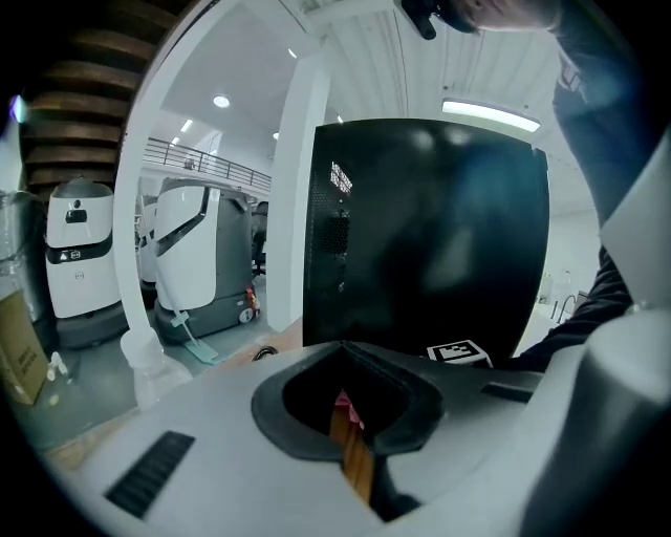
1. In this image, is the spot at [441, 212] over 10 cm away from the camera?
yes
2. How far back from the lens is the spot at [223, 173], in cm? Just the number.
492.7
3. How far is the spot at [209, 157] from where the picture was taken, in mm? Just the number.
4223
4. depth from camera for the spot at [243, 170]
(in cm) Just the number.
552.5
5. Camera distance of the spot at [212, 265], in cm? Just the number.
90.6
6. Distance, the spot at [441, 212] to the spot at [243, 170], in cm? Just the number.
782.7
